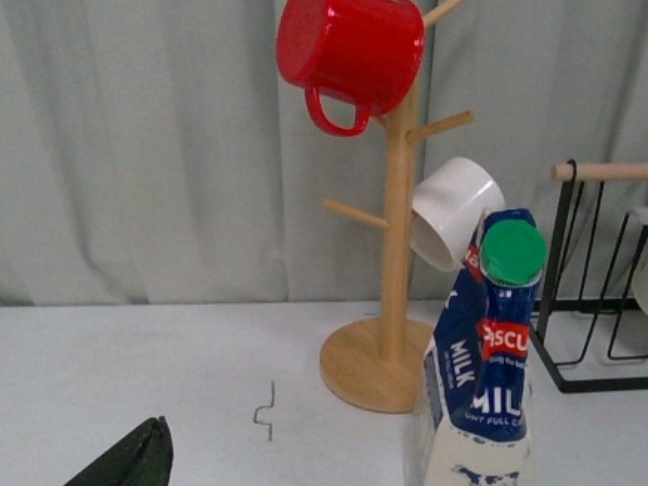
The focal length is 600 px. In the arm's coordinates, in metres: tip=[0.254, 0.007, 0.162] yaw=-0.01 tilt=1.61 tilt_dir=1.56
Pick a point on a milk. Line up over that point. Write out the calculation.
Milk: at (482, 396)
Going straight down, the gripper lands: below the image
Offset right in the image ≈ 0.059 m
Offset up in the image ≈ 0.159 m
Image right, in the arm's axes = (cos(yaw), sin(yaw)) = (cos(-0.01), sin(-0.01)) = (1.000, -0.010)
Image up, in the arm's axes = (-sin(yaw), cos(yaw)) = (0.010, 1.000)
Move = offset right × image right + offset up × image up = 0.059 × (1.000, -0.010) + 0.159 × (0.010, 1.000) = (0.061, 0.158) m
New position = tip + move = (0.254, 0.007) + (0.061, 0.158) = (0.315, 0.165) m
Distance to move = √(0.061² + 0.158²) = 0.169 m
Lined up already (within 0.02 m)? 0.169 ≥ 0.02, so no
